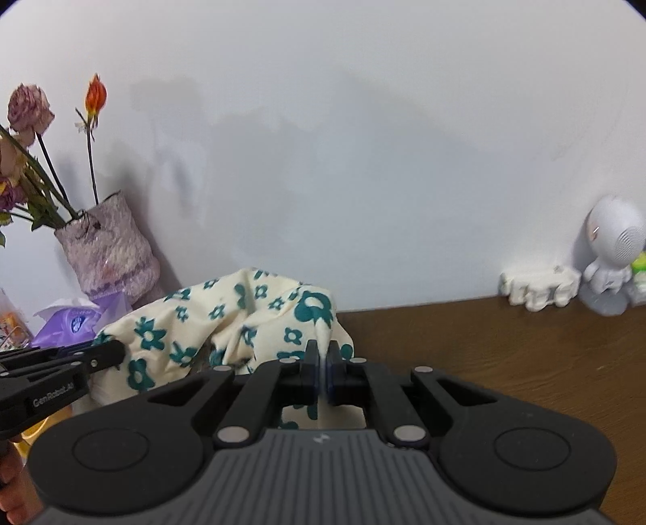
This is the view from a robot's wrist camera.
Measured from the camera, the closer of the spot at (273, 124) and the spot at (194, 275) is the spot at (273, 124).
From where the picture was taken, the spot at (326, 441) is about 0.06 m away.
Along the optical axis, the spot at (298, 226) is offset behind the spot at (507, 180) by 0.09 m.
The distance between the lens and the spot at (485, 193) is 0.28 m.
The camera sees the spot at (388, 192) at a depth of 0.31 m.
distance from the spot at (194, 275) to the spot at (273, 124) is roughly 0.26 m
